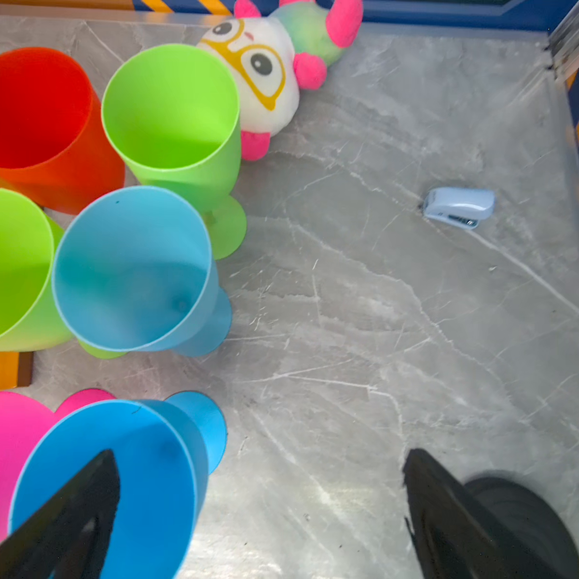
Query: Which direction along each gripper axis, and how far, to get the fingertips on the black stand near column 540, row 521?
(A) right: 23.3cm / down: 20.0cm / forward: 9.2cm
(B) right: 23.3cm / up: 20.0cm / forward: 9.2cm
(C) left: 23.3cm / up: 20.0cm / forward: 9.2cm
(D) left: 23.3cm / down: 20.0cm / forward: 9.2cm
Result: A
